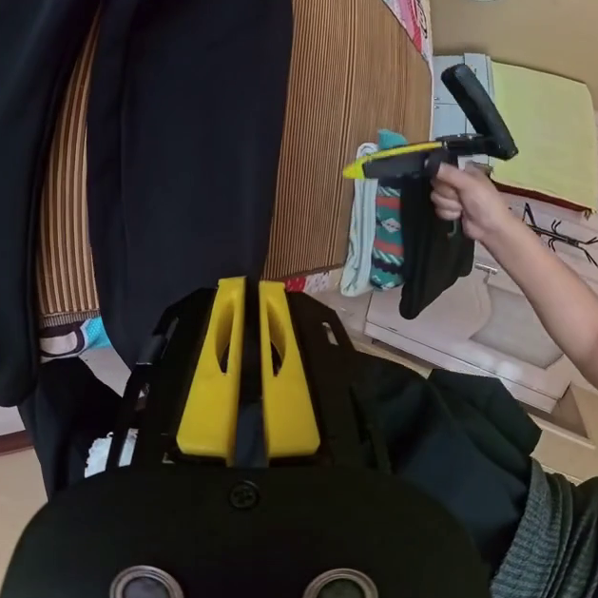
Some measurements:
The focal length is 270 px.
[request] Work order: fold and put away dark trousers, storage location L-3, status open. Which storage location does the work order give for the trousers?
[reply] The work order gives storage location L-3.
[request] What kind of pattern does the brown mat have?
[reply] The brown mat has a pattern of narrow parallel stripes.
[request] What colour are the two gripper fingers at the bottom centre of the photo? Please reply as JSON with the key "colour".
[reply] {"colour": "yellow"}
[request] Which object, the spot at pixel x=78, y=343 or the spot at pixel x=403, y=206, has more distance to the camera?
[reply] the spot at pixel x=403, y=206
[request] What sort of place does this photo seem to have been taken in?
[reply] It looks like an indoor room in a home, with clothes laid out and pale furniture nearby.
